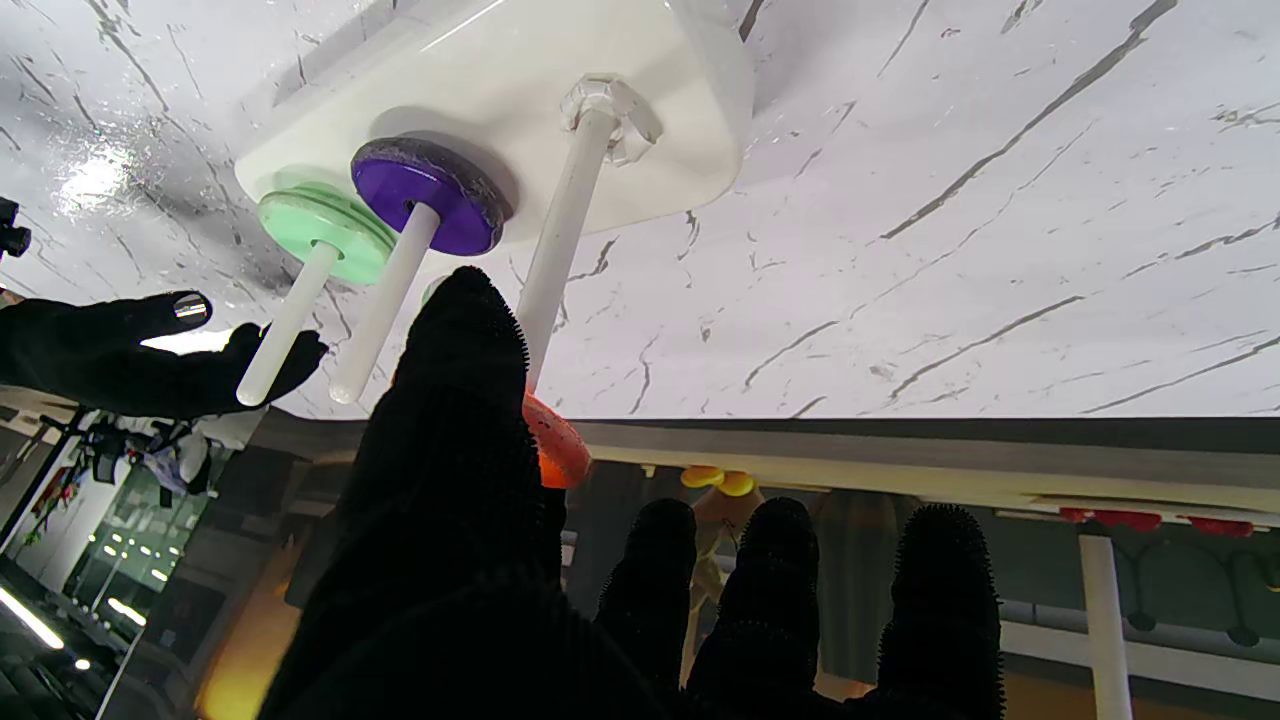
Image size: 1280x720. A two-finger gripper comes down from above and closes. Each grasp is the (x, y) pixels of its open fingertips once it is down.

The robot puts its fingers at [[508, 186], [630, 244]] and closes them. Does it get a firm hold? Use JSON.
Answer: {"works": true}

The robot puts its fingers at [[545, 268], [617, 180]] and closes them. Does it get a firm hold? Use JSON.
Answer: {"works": true}

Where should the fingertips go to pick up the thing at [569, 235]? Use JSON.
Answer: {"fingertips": [[483, 168], [648, 267]]}

